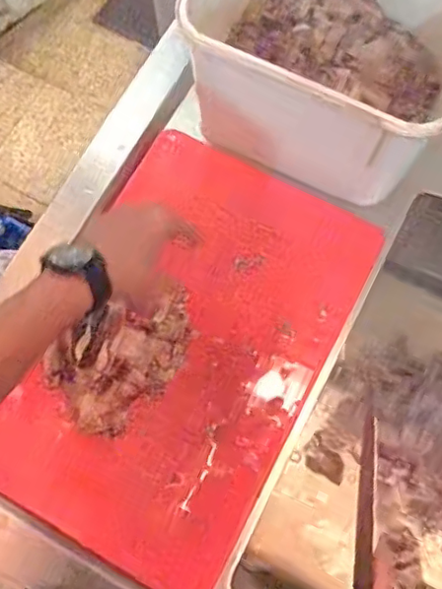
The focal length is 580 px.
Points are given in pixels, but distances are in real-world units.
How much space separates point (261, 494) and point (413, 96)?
46.6cm

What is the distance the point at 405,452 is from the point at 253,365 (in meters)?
0.343

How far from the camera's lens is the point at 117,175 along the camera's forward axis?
27.13 inches

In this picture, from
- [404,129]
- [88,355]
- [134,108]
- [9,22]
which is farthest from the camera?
[9,22]

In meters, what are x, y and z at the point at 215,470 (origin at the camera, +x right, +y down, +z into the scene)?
(-0.006, 0.181, 0.614)

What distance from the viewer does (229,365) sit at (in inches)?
24.96

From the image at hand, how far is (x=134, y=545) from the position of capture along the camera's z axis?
59.4cm

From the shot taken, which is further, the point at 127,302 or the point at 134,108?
the point at 134,108

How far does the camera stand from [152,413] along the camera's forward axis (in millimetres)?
614

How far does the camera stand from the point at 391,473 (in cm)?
84.9

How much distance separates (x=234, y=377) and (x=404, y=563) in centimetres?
40.4

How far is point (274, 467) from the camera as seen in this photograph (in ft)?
2.023

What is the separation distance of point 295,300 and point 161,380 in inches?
6.75

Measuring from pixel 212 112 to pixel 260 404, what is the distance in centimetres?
34.6

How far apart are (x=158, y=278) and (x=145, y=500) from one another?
228mm

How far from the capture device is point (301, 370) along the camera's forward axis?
0.633 m

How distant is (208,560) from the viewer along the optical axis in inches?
23.45

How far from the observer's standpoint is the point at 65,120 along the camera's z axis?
159.4 centimetres

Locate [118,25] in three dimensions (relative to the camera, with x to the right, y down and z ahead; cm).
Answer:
(-33.0, -87.2, 182.9)

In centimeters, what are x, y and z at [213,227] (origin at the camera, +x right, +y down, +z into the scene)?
(-0.9, -7.7, 65.7)

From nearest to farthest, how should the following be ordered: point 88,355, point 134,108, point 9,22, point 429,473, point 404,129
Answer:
point 404,129
point 88,355
point 134,108
point 429,473
point 9,22

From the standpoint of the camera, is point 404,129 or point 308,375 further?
point 308,375

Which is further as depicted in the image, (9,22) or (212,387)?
(9,22)
